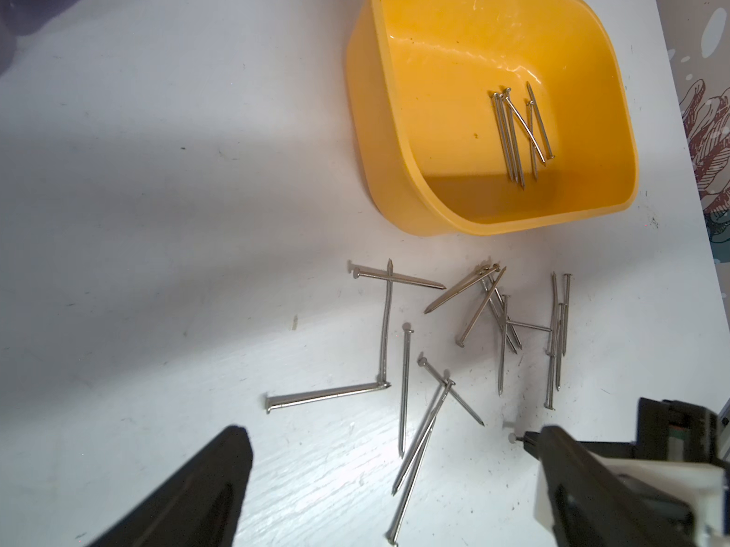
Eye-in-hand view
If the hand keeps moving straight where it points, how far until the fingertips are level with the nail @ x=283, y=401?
About 2.2 in
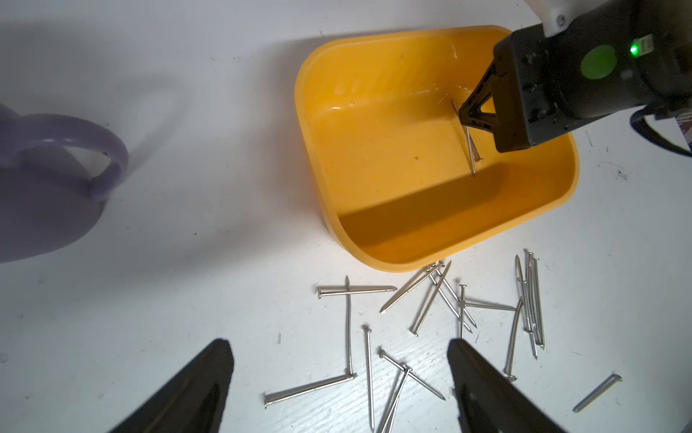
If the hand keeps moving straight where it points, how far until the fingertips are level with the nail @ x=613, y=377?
About 4.0 in
